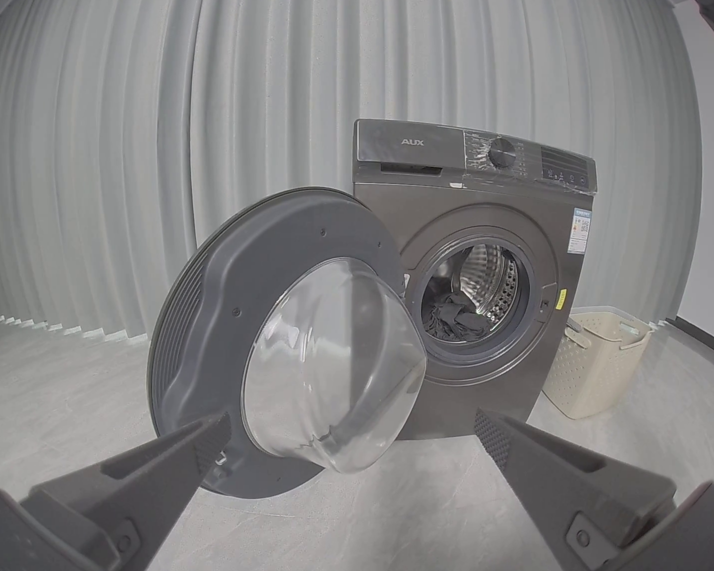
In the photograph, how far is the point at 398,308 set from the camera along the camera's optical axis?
377mm

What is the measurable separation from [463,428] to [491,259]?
50.8cm

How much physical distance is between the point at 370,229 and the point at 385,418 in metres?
0.257

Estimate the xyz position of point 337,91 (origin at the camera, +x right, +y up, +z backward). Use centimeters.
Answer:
(-6.6, 72.5, -82.9)

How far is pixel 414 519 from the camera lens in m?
0.486

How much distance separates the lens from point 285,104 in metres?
0.829

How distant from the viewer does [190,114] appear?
79.2 cm

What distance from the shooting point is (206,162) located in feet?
2.892

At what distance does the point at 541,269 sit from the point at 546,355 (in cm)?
26.0

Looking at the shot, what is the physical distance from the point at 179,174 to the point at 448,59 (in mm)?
1171

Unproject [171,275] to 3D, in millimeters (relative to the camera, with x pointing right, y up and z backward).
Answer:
(-826, 46, -1004)

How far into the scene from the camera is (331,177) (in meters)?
0.956

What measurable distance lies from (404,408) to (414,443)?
47.8 cm

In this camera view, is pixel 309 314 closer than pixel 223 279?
No

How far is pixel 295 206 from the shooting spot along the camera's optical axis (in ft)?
0.824

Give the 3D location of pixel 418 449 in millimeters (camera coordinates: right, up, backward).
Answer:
(187, -492, -696)

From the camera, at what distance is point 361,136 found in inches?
17.64

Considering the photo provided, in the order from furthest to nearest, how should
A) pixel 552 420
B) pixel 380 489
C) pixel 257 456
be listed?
pixel 552 420
pixel 380 489
pixel 257 456

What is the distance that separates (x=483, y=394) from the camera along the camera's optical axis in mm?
660

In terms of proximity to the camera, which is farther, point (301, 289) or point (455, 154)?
point (455, 154)

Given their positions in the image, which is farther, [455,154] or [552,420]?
[552,420]

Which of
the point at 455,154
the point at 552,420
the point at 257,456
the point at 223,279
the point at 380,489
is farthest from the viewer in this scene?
the point at 552,420

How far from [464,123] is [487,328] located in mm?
820
